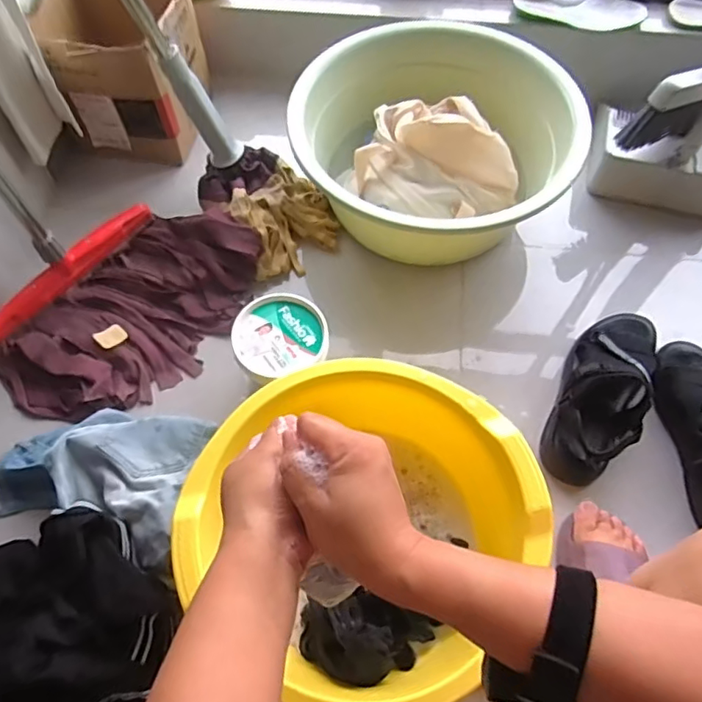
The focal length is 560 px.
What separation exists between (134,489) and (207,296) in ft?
1.159

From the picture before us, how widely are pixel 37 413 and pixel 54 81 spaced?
0.550 meters

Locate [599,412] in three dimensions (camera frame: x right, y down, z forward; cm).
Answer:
(37.9, 9.4, 86.6)

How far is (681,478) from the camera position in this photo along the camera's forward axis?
0.822m

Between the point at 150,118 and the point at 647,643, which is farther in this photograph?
the point at 150,118

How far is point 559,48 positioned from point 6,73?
981 mm

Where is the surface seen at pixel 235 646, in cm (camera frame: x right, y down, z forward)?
(-6.0, 15.3, 28.4)

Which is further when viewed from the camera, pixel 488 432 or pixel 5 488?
pixel 5 488

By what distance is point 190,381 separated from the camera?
0.883 m

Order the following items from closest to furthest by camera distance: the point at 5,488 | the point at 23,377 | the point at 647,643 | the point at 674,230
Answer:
the point at 647,643, the point at 5,488, the point at 23,377, the point at 674,230

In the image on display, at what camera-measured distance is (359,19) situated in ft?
3.855

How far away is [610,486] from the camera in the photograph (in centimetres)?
81.7

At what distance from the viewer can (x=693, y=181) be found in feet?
3.393

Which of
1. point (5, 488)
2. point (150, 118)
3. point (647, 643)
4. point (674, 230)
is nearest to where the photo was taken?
point (647, 643)

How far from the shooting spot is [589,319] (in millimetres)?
1314

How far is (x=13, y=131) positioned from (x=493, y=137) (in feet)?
2.553

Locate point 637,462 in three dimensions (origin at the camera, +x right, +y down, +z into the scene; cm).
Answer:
(41.7, 16.3, 82.5)

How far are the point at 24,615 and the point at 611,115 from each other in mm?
1193

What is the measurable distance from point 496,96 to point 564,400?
22.51 inches

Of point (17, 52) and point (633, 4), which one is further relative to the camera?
point (633, 4)

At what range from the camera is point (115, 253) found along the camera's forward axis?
96.5 cm

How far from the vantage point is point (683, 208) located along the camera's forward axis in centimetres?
108.7

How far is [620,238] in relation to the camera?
1.181m
